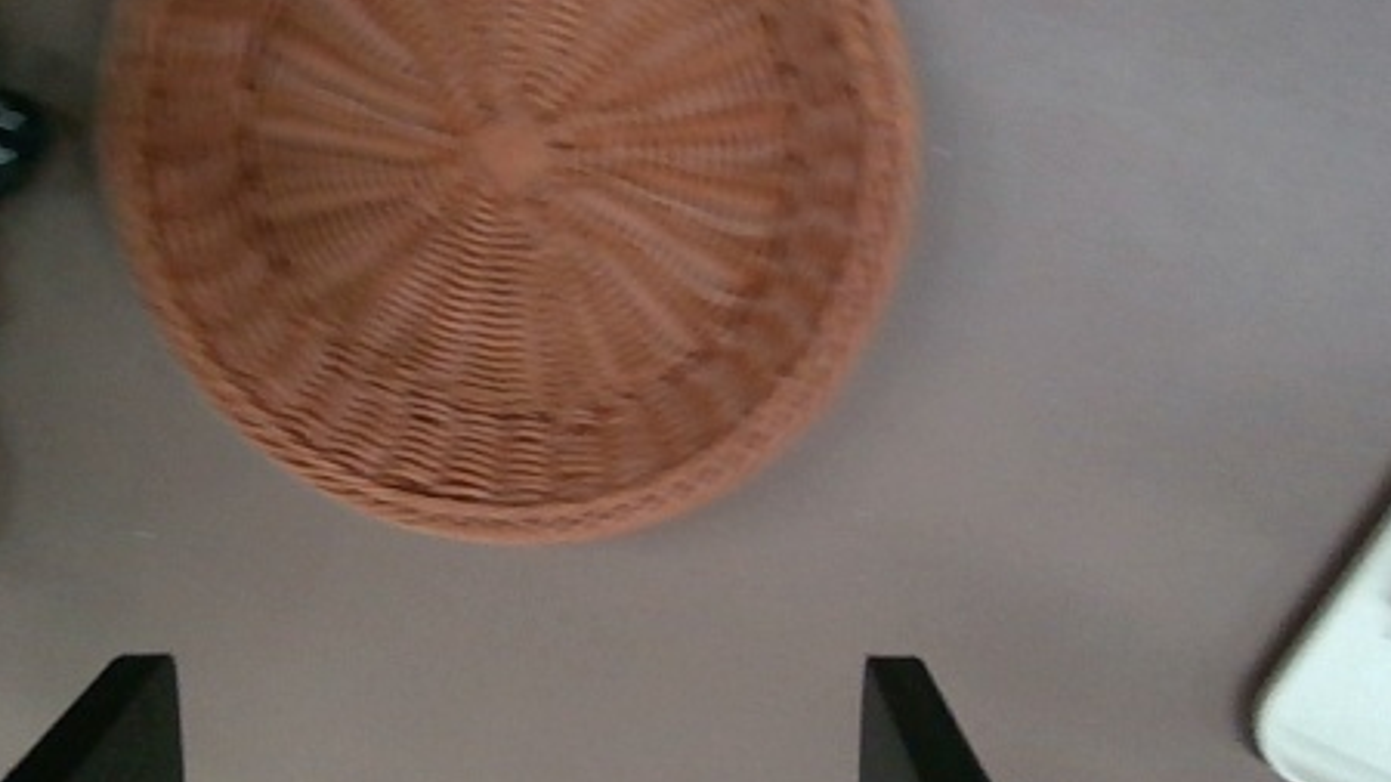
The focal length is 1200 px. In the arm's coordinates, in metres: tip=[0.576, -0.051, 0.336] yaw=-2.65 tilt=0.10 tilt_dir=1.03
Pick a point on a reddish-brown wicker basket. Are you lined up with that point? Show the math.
Reddish-brown wicker basket: pixel (511, 106)
Going straight down, the gripper lands at: (653, 249)
Offset right in the picture ~ -0.055 m
Offset up in the picture ~ 0.057 m
Picture right, in the arm's axes = (cos(yaw), sin(yaw)) = (cos(-2.65), sin(-2.65)) = (-0.882, -0.472)
Picture up, in the arm's axes = (-sin(yaw), cos(yaw)) = (0.472, -0.882)
Move = offset right * picture right + offset up * picture up = -0.055 * (-0.882, -0.472) + 0.057 * (0.472, -0.882) = (0.075, -0.024) m
New position = tip + move = (0.576, -0.051) + (0.075, -0.024) = (0.651, -0.075) m
Length of the move = sqrt(0.075**2 + (-0.024)**2) = 0.079 m
Lined up (within 0.02 m)? 0.079 >= 0.02, so no
